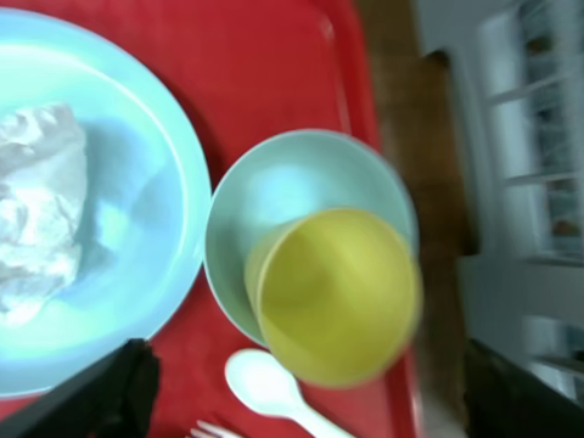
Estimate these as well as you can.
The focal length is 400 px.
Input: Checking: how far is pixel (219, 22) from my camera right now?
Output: Looks like 24.6 cm.
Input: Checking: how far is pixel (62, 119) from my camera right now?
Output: Looks like 19.6 cm.
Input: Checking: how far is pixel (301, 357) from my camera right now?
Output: Looks like 17.4 cm.
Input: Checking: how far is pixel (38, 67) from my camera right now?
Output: Looks like 21.2 cm.
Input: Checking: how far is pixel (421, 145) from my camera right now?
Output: Looks like 28.8 cm.
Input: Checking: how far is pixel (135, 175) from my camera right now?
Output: Looks like 22.7 cm.
